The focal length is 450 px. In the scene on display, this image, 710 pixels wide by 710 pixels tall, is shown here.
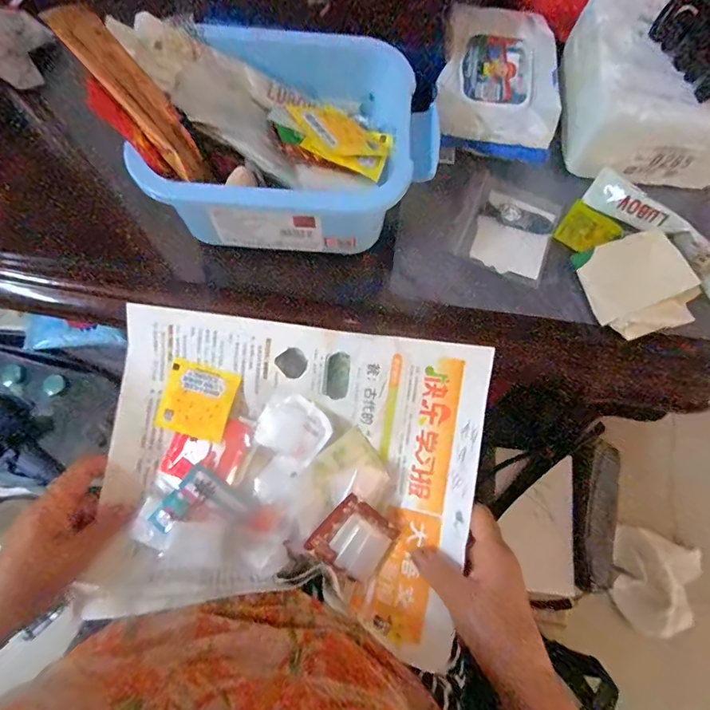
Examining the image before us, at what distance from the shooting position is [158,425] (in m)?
0.41

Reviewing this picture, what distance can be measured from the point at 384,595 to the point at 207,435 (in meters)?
0.21

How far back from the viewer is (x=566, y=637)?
2.452ft

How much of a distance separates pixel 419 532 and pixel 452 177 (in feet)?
1.05

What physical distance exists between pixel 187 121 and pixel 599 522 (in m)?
0.76

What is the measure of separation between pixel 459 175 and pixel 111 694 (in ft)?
1.44

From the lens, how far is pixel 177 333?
41.2 centimetres

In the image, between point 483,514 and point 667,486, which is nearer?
point 483,514

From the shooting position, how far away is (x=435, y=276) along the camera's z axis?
40.5cm

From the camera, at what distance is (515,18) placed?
43.8cm

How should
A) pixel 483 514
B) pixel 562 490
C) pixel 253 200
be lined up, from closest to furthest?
pixel 253 200, pixel 483 514, pixel 562 490

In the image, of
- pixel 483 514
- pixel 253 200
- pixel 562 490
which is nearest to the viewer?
pixel 253 200

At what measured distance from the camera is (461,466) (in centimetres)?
40.6

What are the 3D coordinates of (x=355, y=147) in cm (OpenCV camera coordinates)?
(0.0, -16.3, 35.8)

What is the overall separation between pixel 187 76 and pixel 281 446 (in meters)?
0.30

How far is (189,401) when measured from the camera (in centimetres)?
41.3

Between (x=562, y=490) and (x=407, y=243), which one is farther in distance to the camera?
(x=562, y=490)

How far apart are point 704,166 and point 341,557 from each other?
0.47 m

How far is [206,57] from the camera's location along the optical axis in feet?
1.09

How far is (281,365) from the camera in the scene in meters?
0.41

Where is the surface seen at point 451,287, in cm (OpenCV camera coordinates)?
(8.5, -6.0, 40.2)

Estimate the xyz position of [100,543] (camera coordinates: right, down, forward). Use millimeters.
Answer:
(-210, 156, 376)

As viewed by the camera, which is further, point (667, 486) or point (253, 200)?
point (667, 486)
